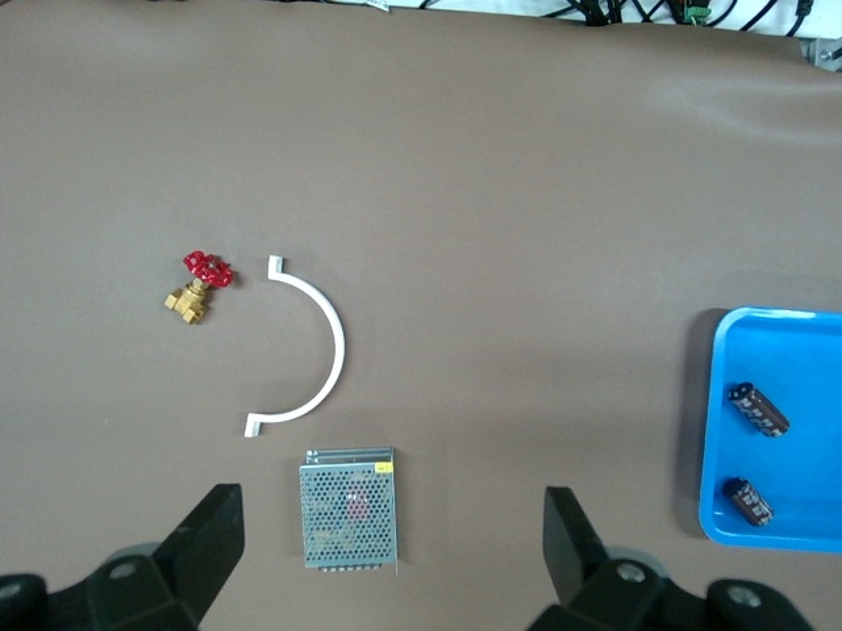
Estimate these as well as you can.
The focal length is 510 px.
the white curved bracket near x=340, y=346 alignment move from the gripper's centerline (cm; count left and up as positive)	[8.2, 0.1]
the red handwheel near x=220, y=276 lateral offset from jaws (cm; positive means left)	20.5
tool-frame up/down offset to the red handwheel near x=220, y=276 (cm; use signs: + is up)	7.6
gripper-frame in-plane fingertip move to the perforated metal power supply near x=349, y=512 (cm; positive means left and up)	[7.1, -17.2]
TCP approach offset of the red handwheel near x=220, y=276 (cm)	37.7
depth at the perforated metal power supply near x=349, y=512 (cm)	53.8
